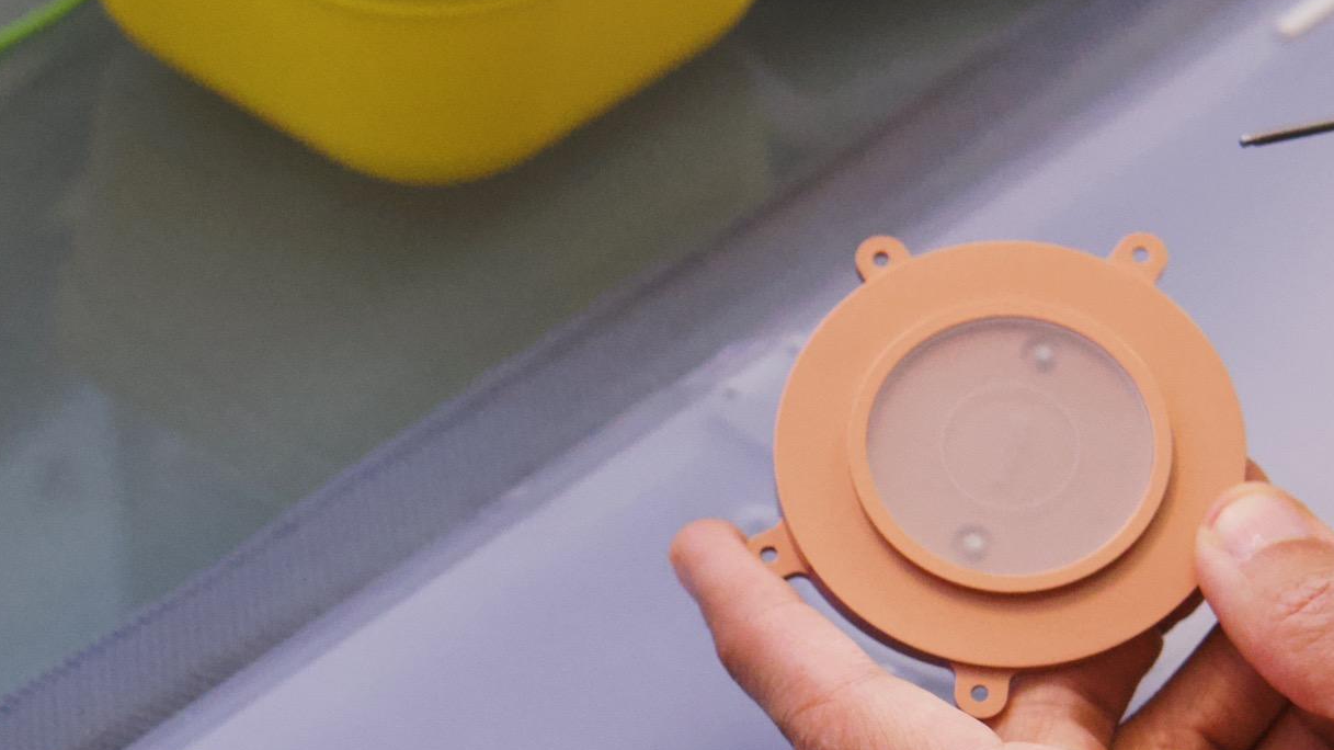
farther from camera (point x=1075, y=496 vs point x=352, y=379): point x=352, y=379
the round copper plate z-depth: 50.6 cm
point x=11, y=612 depth from viewpoint: 57.8 cm
